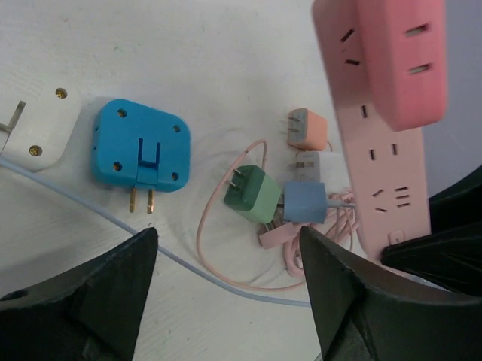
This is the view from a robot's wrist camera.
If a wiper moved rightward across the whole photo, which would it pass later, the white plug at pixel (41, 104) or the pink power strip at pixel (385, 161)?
The pink power strip.
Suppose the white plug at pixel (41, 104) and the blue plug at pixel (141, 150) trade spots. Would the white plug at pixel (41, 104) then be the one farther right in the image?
Yes.
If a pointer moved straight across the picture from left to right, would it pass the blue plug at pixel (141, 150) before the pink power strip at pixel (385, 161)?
Yes.
